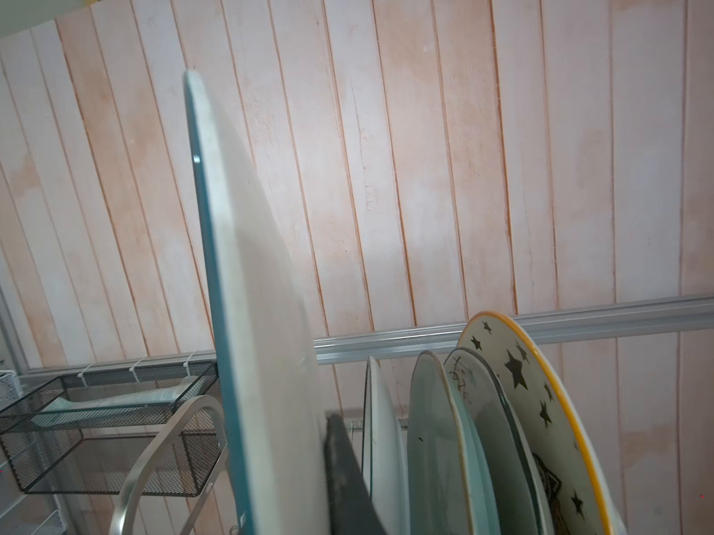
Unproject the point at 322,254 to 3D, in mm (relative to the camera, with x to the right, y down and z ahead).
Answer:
(-59, -20, 480)

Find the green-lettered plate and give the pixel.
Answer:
(261, 302)

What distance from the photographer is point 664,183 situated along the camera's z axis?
1.434ft

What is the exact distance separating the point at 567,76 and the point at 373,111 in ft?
0.780

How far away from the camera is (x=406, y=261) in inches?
18.77

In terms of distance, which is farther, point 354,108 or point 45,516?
point 45,516

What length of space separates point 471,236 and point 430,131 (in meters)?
0.151

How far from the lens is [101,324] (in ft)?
1.680

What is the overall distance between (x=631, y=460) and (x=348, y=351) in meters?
0.428

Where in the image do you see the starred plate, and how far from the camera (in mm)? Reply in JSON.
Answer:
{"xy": [539, 408], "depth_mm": 187}

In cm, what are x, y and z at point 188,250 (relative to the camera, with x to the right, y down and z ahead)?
(-29.5, -2.7, 48.1)

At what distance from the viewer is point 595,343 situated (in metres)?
0.483

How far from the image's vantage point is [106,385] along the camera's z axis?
19.32 inches

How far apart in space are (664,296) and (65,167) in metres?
0.933

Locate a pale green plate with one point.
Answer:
(433, 439)

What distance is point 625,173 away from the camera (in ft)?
1.433

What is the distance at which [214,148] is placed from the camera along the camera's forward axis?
5.9cm

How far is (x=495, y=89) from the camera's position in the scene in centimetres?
42.1

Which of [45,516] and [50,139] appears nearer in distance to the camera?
[50,139]
